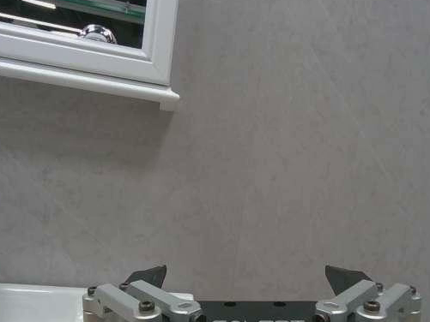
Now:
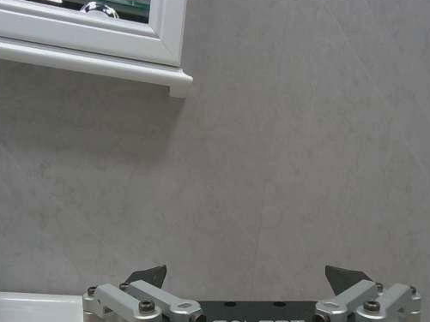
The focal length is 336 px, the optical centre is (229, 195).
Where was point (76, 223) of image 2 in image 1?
[74, 222]
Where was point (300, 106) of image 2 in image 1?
[277, 119]
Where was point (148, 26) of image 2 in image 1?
[140, 51]
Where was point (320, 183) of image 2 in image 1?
[295, 188]
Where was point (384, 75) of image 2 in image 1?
[352, 93]
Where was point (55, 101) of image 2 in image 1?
[57, 113]
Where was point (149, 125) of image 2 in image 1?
[141, 135]
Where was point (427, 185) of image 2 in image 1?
[392, 190]
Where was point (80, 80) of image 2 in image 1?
[79, 94]
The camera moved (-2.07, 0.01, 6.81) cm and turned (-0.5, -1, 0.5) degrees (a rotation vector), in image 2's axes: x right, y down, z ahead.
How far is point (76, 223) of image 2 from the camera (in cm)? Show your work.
Match in image 1: (74, 222)
Lens distortion: small
Without the rotation = (74, 222) rotated by (0.5, 1, -0.5) degrees = (81, 220)
Shift in x = 81 - 76 = 5 px, too small to triangulate
Depth ~ 56.1 cm
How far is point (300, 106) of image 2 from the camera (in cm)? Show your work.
Match in image 1: (277, 119)
Lens distortion: small
Without the rotation = (277, 119) rotated by (0.5, 1, -0.5) degrees = (282, 115)
Shift in x = 282 - 300 = -18 px
Pixels from centre = 282 - 229 = 53 px
Depth = (focal length * move right - pixels from centre * move ahead) / shift = (336 * (-2.07) - 53 * 6.81) / (-18) = (-695.52 - 360.93) / (-18) = -1056.45 / (-18) = 58.7 cm
